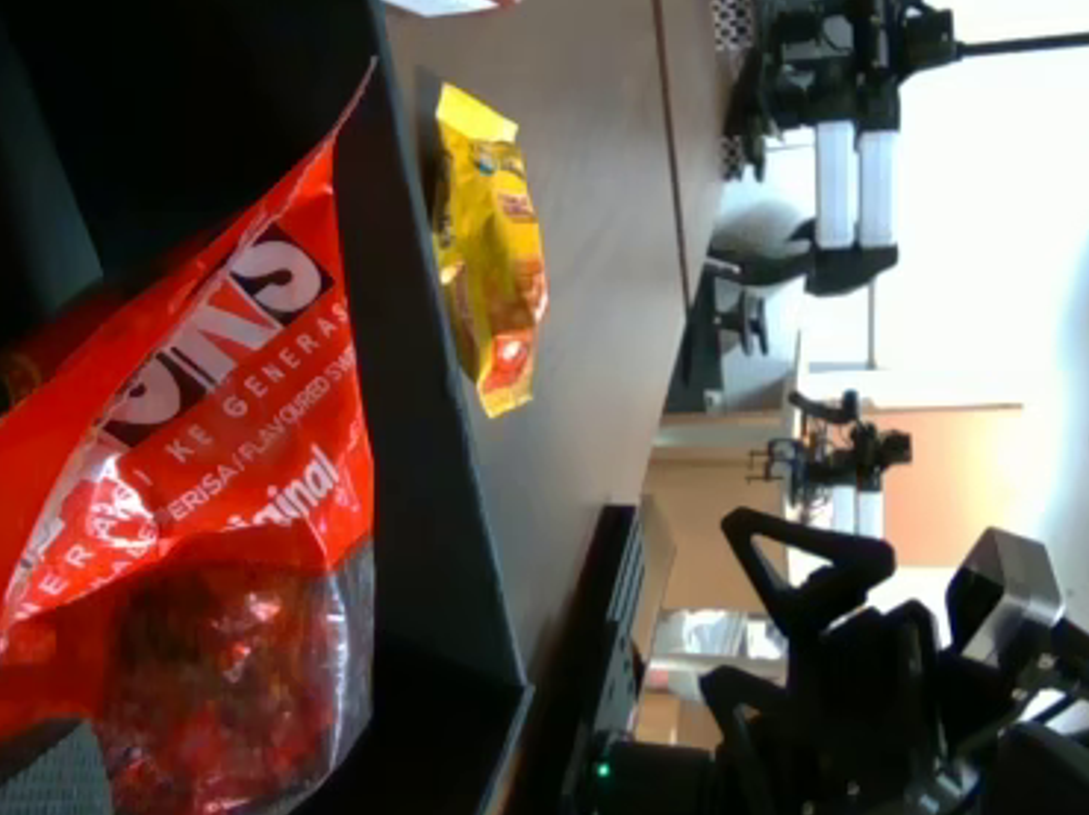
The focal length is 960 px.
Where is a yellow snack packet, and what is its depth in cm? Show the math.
Location: (490, 257)
Edges: (462, 92), (515, 406)
Span in pixels = √((515 − 462)² + (406 − 92)²) = 318 px
Real span ≈ 12.4 cm
Distance = focal length × real span ÷ span in pixels = 960 × 12.4 ÷ 318 = 37.4 cm
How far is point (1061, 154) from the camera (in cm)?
326.3
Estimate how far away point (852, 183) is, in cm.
135.5
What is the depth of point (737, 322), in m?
3.378
